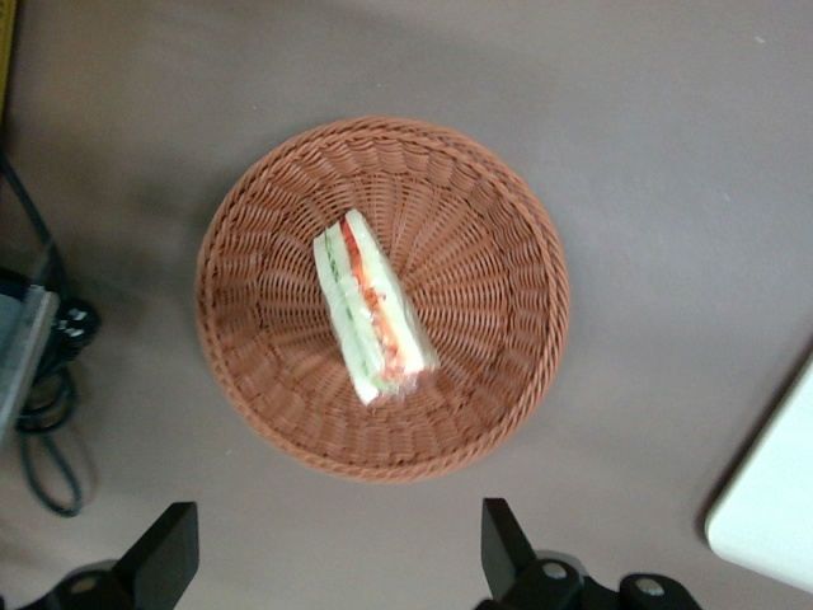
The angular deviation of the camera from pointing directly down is 13°.
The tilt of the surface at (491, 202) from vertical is 24°.
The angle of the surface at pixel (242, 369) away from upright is 34°.
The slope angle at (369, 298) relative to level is 39°.
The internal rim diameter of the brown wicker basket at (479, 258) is 27.6cm.
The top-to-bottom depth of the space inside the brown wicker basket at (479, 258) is 4.0cm.
